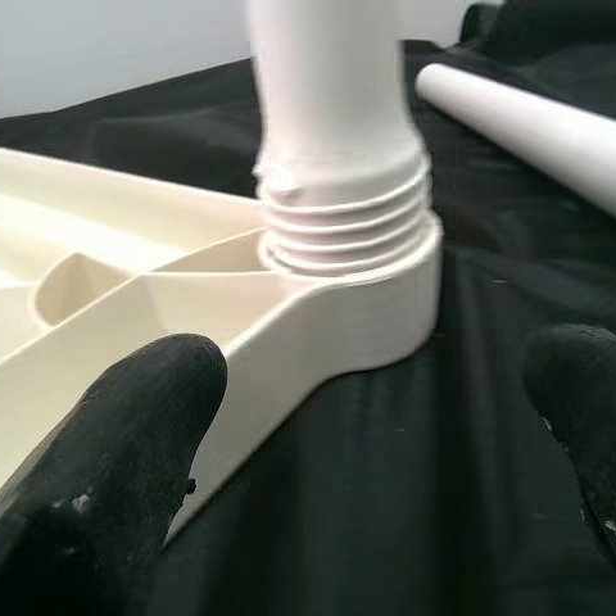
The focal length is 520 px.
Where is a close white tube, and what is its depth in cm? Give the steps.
Location: (342, 170)
Edges: (264, 138), (417, 132)
Apparent size = √((417 - 264)² + (138 - 132)²) = 153 px
Actual size ≈ 4.3 cm
Distance = focal length × actual size / apparent size = 520 × 4.3 / 153 = 14.6 cm
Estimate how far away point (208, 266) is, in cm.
18.0
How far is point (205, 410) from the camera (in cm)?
9.1
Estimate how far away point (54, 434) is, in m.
0.068
